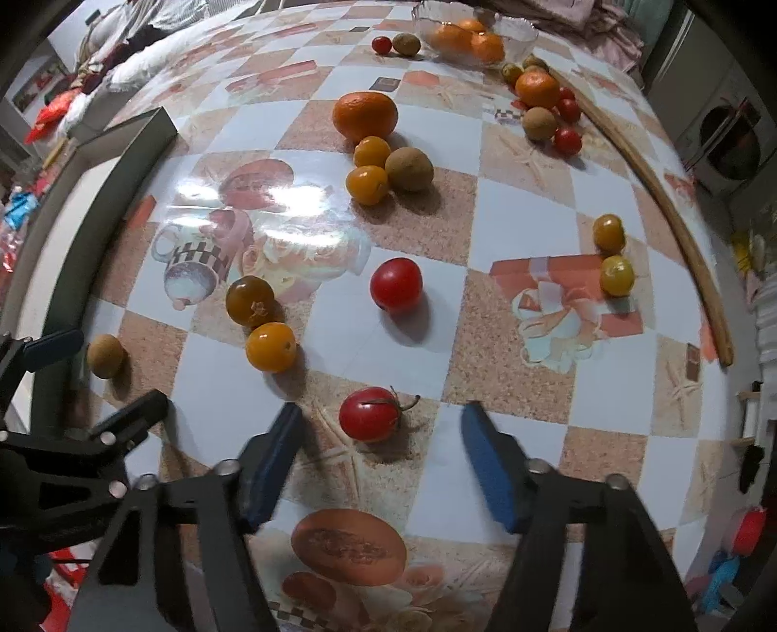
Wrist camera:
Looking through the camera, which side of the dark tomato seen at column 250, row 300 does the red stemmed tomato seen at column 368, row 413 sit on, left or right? right
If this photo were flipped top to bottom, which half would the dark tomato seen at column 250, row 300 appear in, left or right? left
